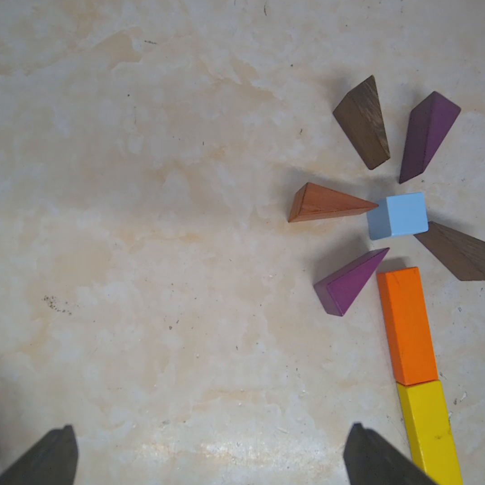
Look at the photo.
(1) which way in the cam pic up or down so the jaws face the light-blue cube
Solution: up
